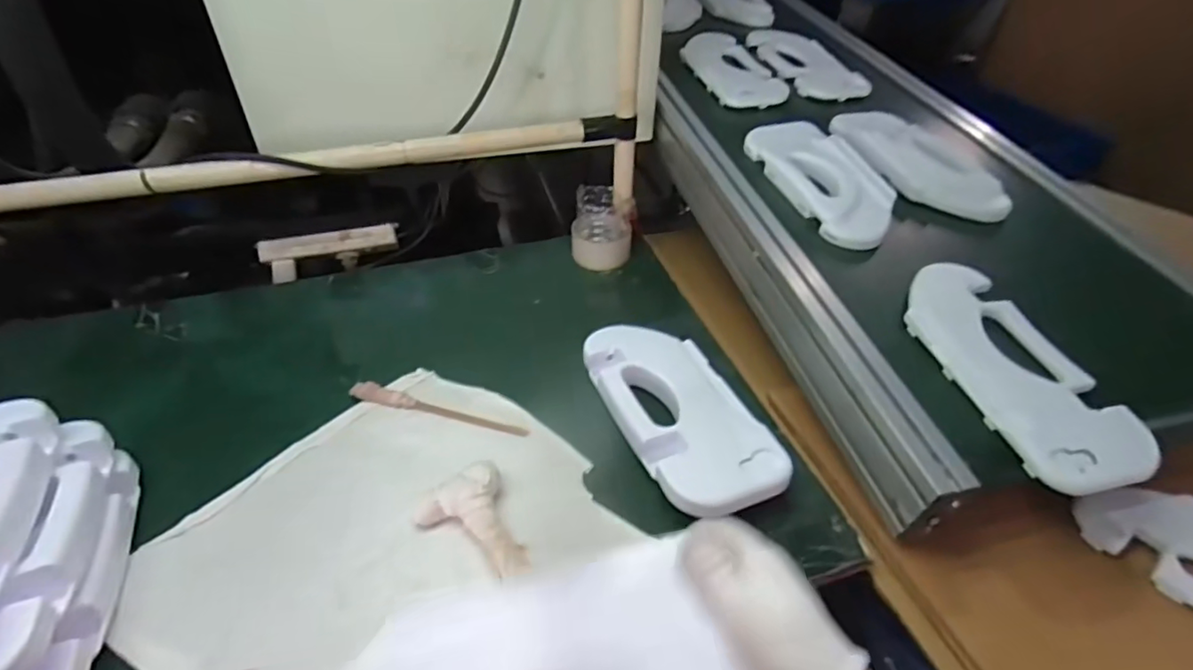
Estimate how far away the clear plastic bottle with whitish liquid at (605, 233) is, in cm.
84.4
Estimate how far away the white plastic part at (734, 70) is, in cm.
98.0
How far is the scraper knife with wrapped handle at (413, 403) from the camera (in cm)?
63.5
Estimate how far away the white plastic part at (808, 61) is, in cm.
102.6
